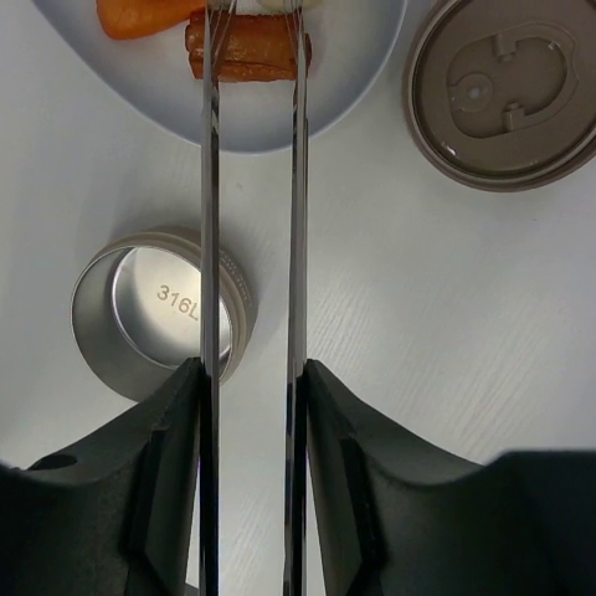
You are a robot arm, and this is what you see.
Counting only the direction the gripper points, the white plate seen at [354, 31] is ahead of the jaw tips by 0.20 m.
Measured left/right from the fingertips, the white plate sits 0.05 m right.
